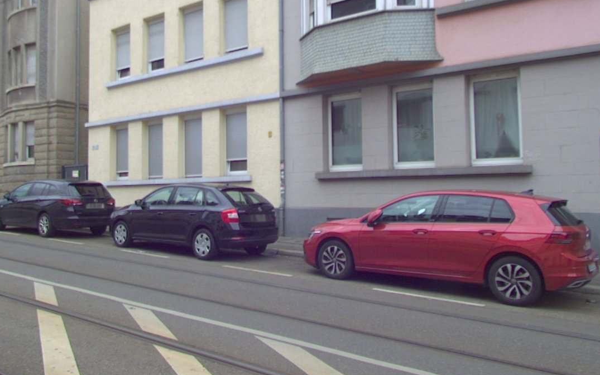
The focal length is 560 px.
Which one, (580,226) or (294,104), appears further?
(294,104)

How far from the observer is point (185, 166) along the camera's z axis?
54.5 ft

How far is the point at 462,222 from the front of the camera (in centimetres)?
801

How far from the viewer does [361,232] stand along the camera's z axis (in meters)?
8.71

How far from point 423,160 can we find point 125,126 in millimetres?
10447

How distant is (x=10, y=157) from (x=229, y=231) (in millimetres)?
16432

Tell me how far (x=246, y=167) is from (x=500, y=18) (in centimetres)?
695

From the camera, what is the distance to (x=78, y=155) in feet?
72.3

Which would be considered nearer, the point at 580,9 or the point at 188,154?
the point at 580,9

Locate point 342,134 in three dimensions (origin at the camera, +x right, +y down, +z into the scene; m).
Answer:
(1.03, -1.30, 14.09)

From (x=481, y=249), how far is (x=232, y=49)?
409 inches

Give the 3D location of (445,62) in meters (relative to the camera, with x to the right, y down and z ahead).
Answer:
(2.96, -2.51, 11.81)

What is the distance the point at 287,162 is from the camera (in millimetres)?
14187

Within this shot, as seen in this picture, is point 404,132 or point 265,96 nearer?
point 404,132

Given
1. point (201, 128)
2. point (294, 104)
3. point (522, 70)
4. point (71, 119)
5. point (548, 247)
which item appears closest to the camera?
point (548, 247)

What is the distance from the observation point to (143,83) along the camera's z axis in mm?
17341

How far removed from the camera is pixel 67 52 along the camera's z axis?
21.6m

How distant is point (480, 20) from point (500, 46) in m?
0.69

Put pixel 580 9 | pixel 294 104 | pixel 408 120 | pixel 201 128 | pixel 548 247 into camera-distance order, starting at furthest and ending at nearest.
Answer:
pixel 201 128, pixel 294 104, pixel 408 120, pixel 580 9, pixel 548 247

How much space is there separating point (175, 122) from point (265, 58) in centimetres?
371

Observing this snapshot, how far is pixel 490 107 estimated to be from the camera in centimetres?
1202

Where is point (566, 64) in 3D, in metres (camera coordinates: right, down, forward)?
(4.82, -2.21, 10.74)

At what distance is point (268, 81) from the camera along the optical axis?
14.5 meters
